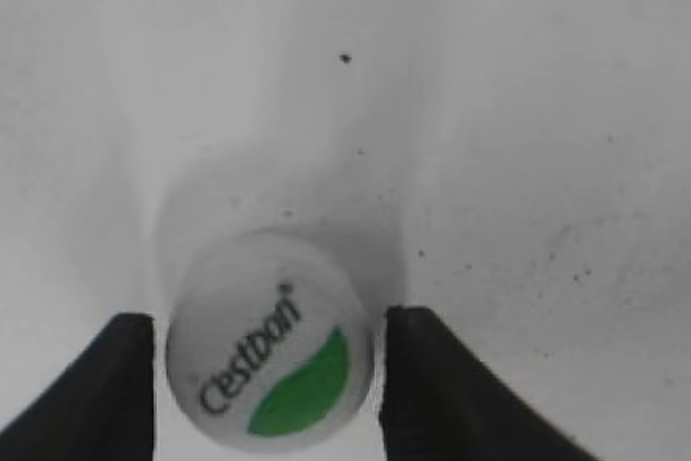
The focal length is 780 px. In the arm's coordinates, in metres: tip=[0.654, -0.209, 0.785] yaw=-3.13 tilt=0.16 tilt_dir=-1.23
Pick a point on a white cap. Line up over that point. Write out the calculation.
White cap: pixel (271, 365)
Going straight down, the gripper lands at: (271, 369)
Offset right in the picture ≈ 0.000 m
Offset up in the picture ≈ 0.006 m
Picture right, in the arm's axes = (cos(yaw), sin(yaw)) = (cos(-3.13), sin(-3.13)) = (-1.000, -0.012)
Picture up, in the arm's axes = (-sin(yaw), cos(yaw)) = (0.012, -1.000)
Move = offset right · picture right + offset up · picture up = 0.000 · (-1.000, -0.012) + 0.006 · (0.012, -1.000) = (0.000, -0.006) m
New position = tip + move = (0.654, -0.209) + (0.000, -0.006) = (0.654, -0.215) m
Distance to move = √(0.000² + (-0.006)²) = 0.006 m
Lined up to begin with (within 0.02 m)? 0.006 < 0.02, so yes
